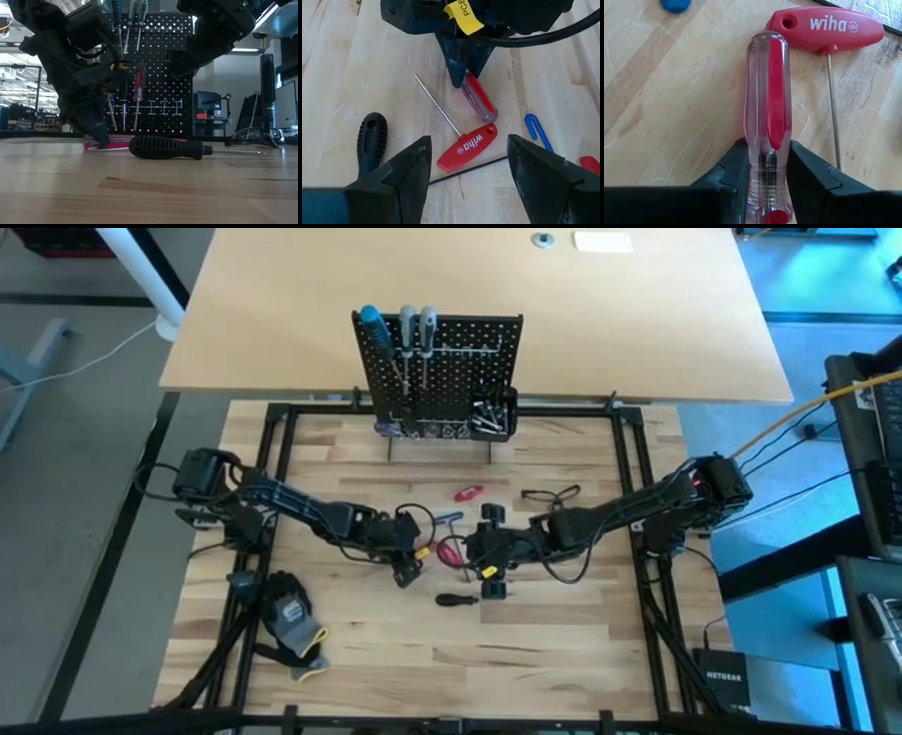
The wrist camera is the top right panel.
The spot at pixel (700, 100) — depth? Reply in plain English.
Around 100 millimetres.
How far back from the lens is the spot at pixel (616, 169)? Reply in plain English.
The camera is 87 millimetres from the spot at pixel (616, 169).
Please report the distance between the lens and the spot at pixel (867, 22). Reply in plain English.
Around 118 millimetres.
